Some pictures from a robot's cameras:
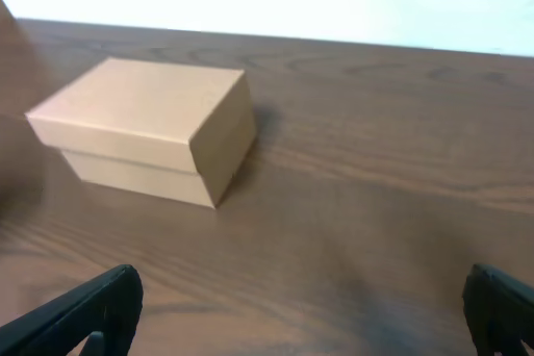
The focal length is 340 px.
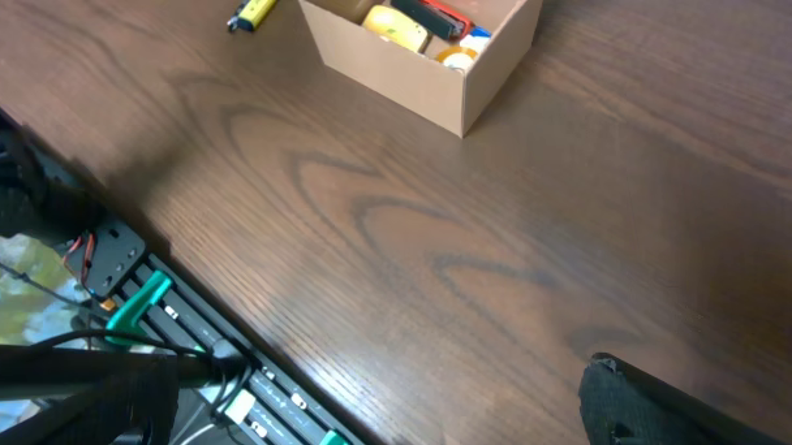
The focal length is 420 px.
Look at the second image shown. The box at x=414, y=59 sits 347 mm from the gripper's fingertips.
